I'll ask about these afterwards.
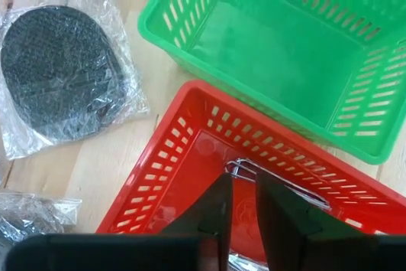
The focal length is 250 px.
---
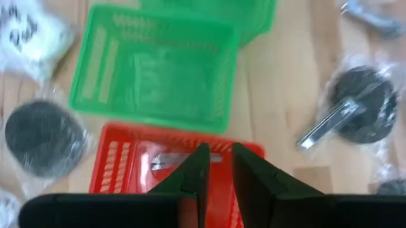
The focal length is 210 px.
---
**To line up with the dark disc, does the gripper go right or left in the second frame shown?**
Left

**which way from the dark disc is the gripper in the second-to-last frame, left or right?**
Right

